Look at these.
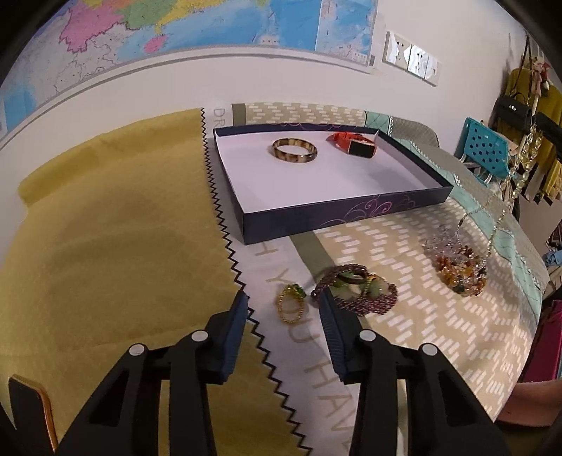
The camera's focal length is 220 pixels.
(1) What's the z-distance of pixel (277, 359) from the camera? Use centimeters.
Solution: 11.2
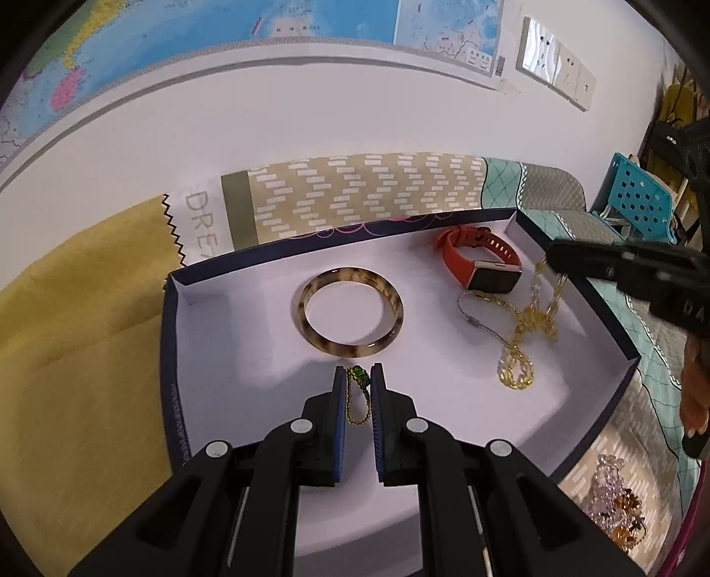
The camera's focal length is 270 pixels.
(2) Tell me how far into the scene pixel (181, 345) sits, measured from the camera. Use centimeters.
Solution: 12.6
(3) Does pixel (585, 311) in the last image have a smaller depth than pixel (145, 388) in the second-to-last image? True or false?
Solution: False.
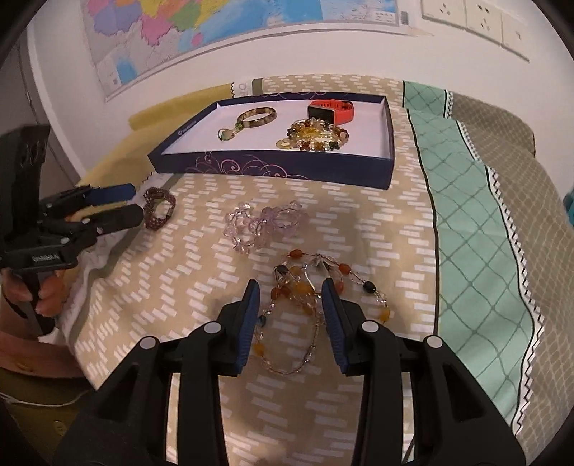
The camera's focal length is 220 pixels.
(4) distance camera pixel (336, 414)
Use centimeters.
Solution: 8.0
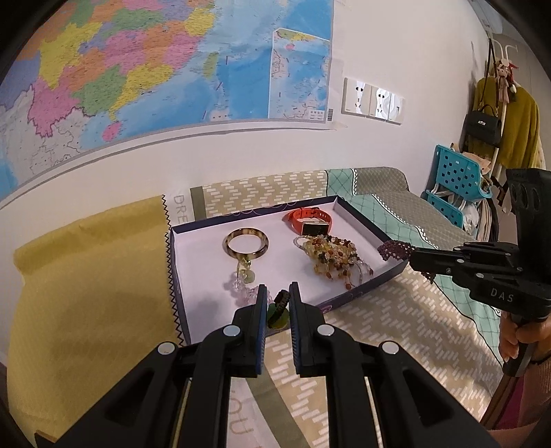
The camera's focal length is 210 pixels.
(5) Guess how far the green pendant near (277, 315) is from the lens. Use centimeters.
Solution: 11.8
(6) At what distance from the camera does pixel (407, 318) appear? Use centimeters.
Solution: 21.3
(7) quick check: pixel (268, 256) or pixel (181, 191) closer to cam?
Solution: pixel (268, 256)
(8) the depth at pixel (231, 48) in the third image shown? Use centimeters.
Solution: 33.4
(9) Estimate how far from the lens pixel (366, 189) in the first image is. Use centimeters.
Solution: 23.7
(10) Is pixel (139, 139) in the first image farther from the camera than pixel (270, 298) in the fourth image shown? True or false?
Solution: True.
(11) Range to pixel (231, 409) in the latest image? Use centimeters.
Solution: 13.6
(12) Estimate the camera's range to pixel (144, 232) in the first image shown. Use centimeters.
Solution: 16.3
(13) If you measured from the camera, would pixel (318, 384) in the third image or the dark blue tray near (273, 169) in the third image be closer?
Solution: pixel (318, 384) in the third image
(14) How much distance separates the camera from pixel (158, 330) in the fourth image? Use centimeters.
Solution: 18.8
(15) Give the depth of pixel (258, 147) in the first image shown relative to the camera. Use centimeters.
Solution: 27.3
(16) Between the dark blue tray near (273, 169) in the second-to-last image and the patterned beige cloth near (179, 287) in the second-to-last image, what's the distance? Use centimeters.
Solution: 13.3
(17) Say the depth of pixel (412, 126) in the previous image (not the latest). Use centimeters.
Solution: 24.1
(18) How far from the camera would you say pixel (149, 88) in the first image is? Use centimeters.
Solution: 23.0
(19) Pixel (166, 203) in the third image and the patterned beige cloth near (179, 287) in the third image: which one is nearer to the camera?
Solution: patterned beige cloth near (179, 287) in the third image
